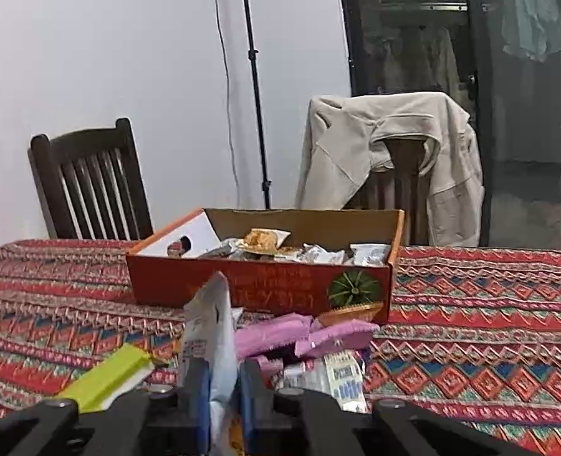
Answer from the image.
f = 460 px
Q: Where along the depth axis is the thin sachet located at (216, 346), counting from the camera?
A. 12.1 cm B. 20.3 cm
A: A.
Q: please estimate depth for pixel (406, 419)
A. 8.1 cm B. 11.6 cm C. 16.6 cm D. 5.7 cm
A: A.
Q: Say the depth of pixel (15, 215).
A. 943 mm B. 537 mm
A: A.
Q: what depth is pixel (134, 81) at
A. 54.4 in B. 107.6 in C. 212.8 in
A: A.
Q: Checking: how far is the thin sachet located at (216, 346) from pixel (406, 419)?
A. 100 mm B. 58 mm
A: B.
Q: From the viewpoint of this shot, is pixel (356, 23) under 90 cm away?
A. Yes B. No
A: B.
